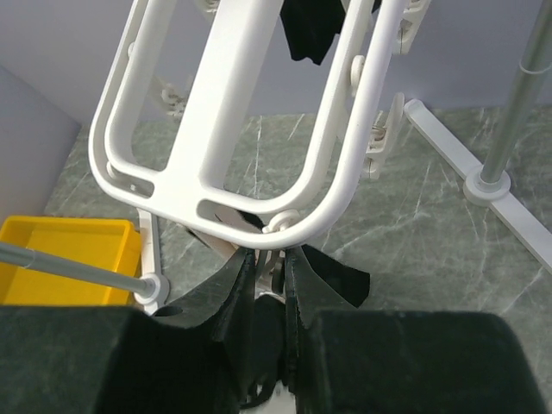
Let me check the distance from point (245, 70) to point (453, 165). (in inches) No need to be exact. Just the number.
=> 19
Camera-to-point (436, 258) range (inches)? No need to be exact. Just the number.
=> 19
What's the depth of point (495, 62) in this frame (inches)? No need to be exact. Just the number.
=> 19
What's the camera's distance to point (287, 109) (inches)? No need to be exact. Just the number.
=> 27
